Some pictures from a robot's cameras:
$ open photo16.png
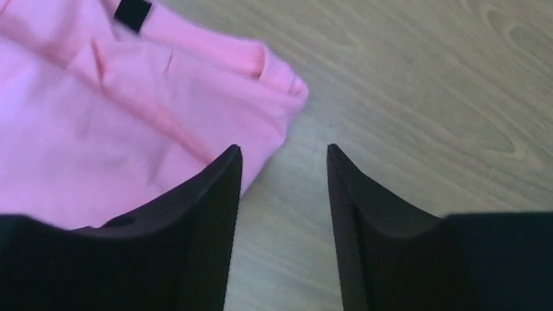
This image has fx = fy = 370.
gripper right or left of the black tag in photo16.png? Right.
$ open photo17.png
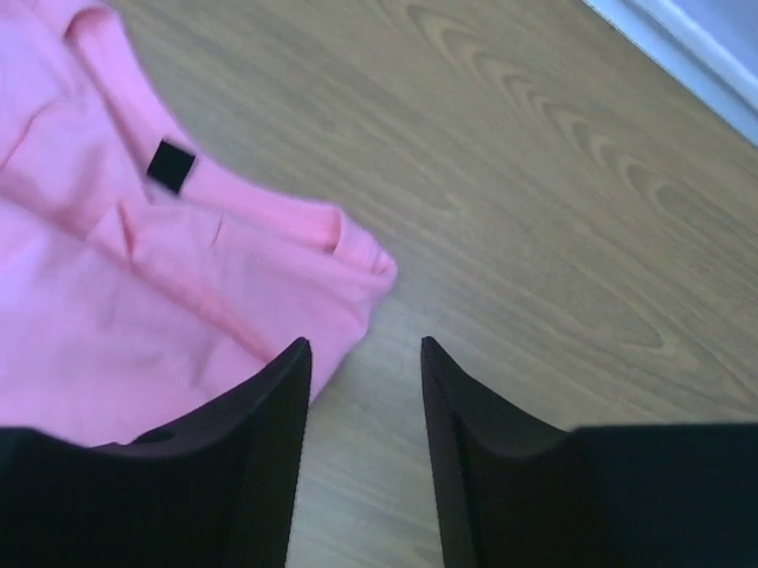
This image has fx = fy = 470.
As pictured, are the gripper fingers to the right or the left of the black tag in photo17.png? Right.
